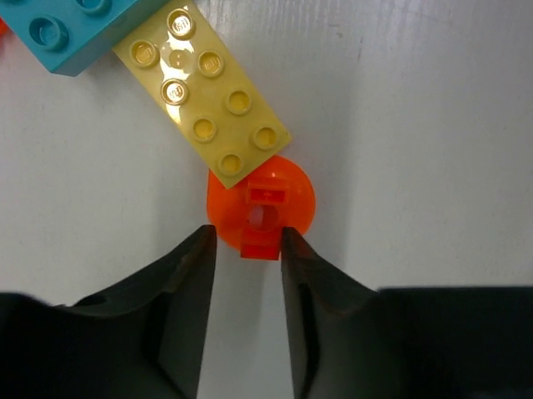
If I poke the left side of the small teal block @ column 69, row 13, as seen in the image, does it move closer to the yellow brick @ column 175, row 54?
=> yes
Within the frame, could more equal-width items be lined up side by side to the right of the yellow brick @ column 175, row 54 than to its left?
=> yes
